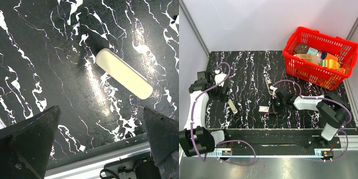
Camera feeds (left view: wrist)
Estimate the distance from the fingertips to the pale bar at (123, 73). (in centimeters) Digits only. 9.3
